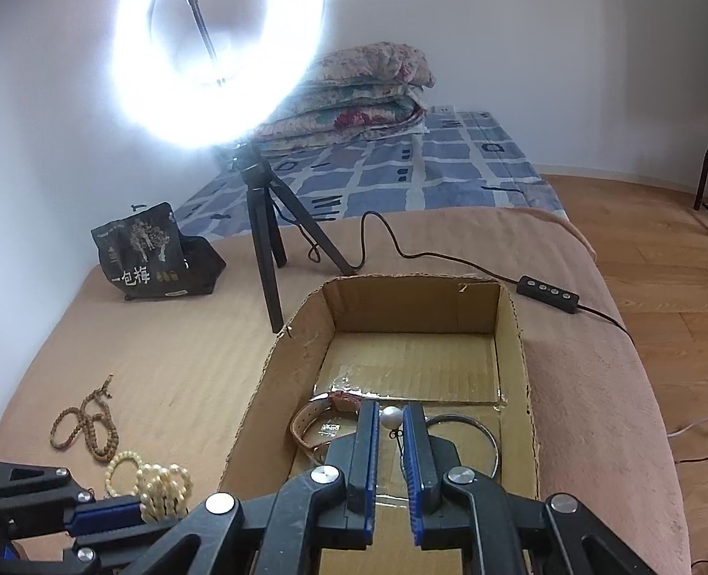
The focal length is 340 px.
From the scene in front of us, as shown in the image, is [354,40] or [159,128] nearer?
[159,128]

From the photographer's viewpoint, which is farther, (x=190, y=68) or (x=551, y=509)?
(x=190, y=68)

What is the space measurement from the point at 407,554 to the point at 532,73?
1639 mm

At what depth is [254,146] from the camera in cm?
32.2

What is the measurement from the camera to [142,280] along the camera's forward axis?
1.561 feet

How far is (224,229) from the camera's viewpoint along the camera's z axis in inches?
26.07

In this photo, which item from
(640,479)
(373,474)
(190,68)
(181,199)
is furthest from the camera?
(181,199)

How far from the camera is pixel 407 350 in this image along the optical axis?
295mm

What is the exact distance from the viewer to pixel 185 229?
30.04 inches

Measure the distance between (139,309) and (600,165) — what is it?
1.855 metres

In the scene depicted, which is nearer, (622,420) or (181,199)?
(622,420)

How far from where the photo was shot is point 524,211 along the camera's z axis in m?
0.465

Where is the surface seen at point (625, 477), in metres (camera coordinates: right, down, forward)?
(0.199, 0.136, 0.157)

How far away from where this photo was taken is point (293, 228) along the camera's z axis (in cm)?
56.4

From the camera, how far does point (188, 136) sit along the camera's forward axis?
0.305m

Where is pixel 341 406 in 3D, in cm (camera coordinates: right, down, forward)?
(-1.0, 9.3, 25.5)

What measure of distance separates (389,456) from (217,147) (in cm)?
121.2

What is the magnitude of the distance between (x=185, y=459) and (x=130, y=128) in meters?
0.926

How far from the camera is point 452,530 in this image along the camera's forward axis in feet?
0.193

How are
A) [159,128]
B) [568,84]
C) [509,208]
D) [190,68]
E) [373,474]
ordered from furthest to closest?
[568,84] > [509,208] > [159,128] > [190,68] > [373,474]

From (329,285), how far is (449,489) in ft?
0.800

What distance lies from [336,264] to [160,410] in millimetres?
269

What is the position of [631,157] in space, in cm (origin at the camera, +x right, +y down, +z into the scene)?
(134.9, -70.1, 116.6)
